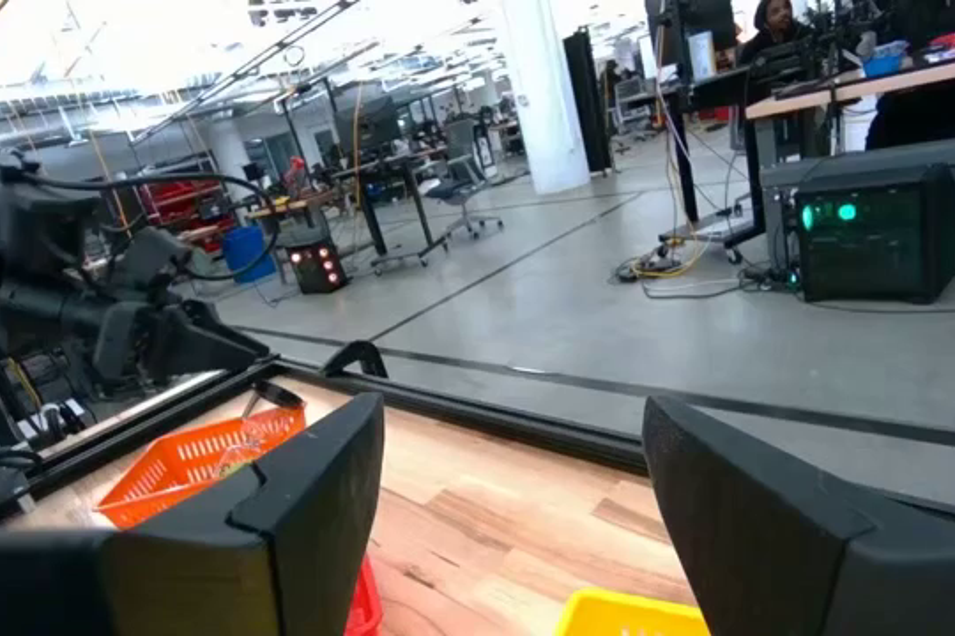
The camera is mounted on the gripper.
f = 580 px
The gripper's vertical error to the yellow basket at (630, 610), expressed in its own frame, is 137 millimetres down.
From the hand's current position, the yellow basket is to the right.
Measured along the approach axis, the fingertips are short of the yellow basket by 81 millimetres.
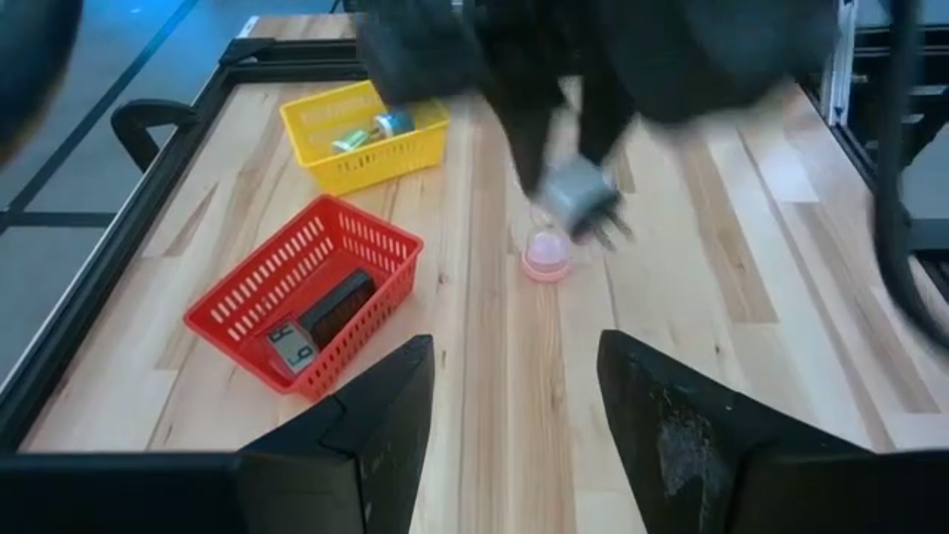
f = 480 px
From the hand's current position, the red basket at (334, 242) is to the left.
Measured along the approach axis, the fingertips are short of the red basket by 325 millimetres.
